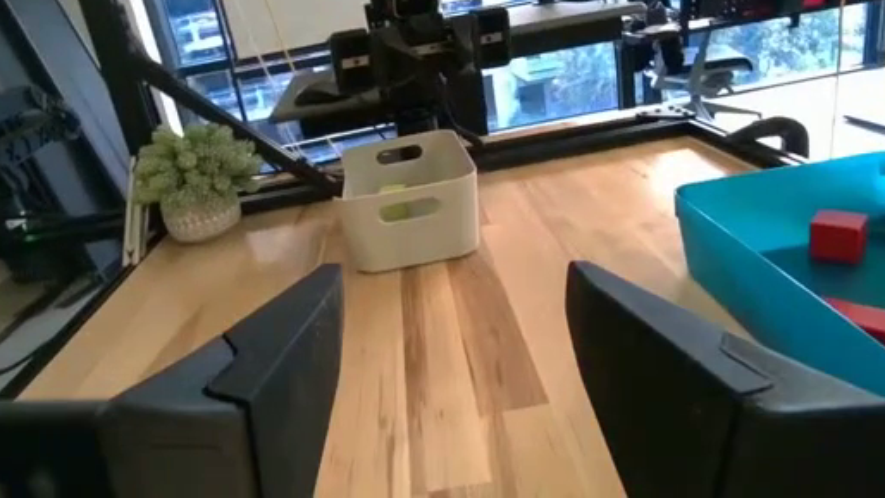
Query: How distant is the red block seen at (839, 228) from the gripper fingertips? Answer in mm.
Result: 433
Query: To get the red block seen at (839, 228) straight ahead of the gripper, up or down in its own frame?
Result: down
